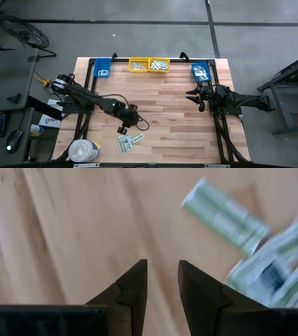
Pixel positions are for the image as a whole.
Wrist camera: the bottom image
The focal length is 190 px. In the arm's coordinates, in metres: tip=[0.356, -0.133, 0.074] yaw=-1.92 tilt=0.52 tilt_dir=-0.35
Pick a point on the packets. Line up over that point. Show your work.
Packets: pixel (274, 272)
Spot straight below the gripper: (159, 271)
Offset right in the image ≈ 0.110 m
Offset up in the image ≈ -0.001 m
Image right, in the arm's axes = (cos(yaw), sin(yaw)) = (cos(-1.92), sin(-1.92)) = (-0.342, -0.940)
Image up, in the arm's axes = (-sin(yaw), cos(yaw)) = (0.940, -0.342)
Move = offset right * image right + offset up * image up = 0.110 * (-0.342, -0.940) + (-0.001) * (0.940, -0.342) = (-0.039, -0.103) m
Target = tip + move = (0.356, -0.133) + (-0.039, -0.103) = (0.317, -0.236) m
Length of the move = sqrt((-0.039)^2 + (-0.103)^2) = 0.110 m
Already lined up (within 0.02 m)? 0.110 >= 0.02, so no
